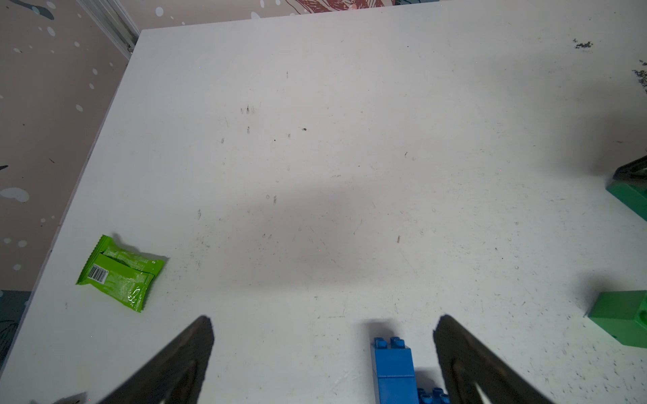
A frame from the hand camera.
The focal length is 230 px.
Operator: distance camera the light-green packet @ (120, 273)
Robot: About 253 mm.
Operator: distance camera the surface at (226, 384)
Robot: About 222 mm.
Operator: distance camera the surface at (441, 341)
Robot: About 91 mm.
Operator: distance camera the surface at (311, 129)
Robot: About 332 mm.
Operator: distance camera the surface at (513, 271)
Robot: About 244 mm.
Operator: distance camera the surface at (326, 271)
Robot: About 256 mm.
